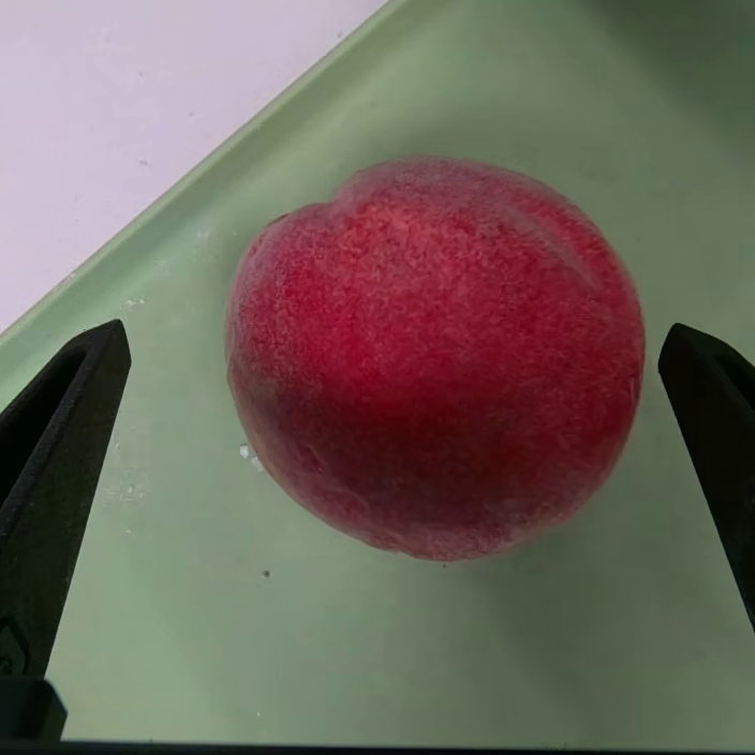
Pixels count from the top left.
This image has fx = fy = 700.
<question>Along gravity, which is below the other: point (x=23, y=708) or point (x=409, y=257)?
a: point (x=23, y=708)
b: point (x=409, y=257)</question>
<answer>b</answer>
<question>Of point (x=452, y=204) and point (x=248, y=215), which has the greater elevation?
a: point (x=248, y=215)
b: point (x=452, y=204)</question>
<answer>b</answer>
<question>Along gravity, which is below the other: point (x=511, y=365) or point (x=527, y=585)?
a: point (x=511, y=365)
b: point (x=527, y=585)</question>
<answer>b</answer>
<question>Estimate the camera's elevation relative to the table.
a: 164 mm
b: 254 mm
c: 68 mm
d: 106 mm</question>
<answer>a</answer>
